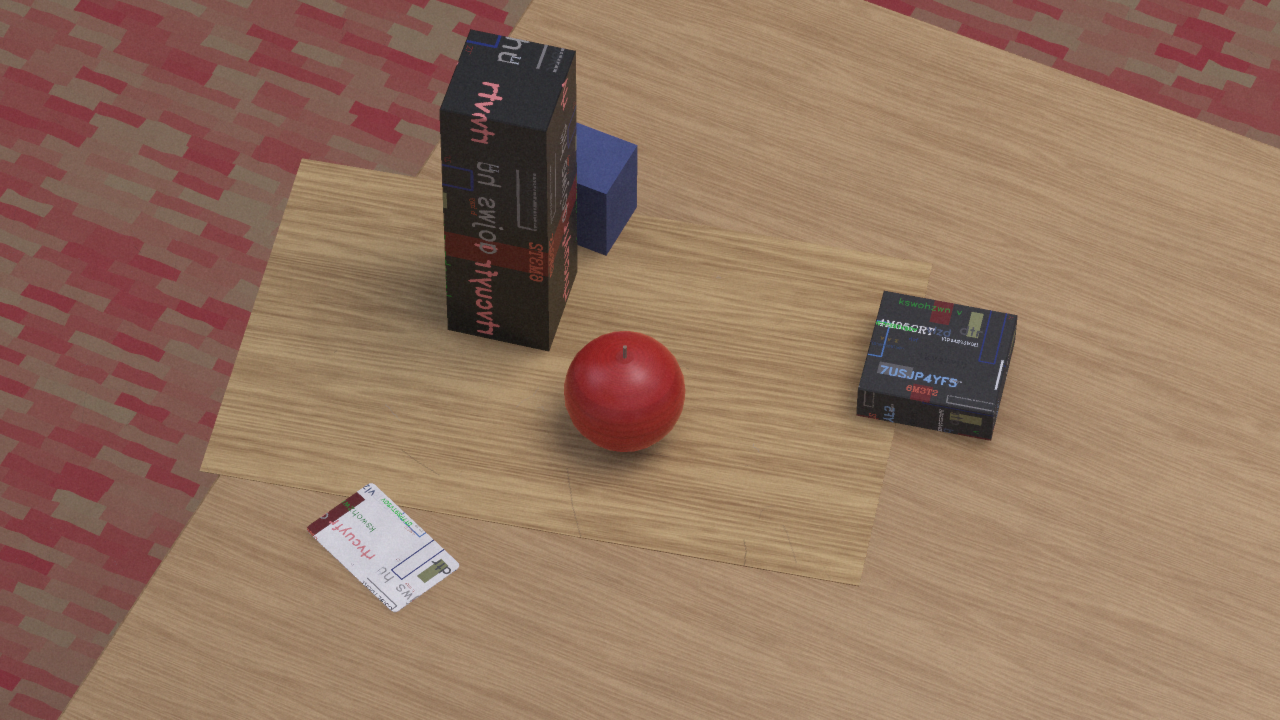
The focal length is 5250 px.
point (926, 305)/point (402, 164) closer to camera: Point (926, 305).
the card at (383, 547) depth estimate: 3.24 m.
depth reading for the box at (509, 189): 3.21 m.
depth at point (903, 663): 3.19 m.
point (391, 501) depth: 3.26 m.
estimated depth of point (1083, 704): 3.17 m.
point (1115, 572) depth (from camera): 3.23 m.
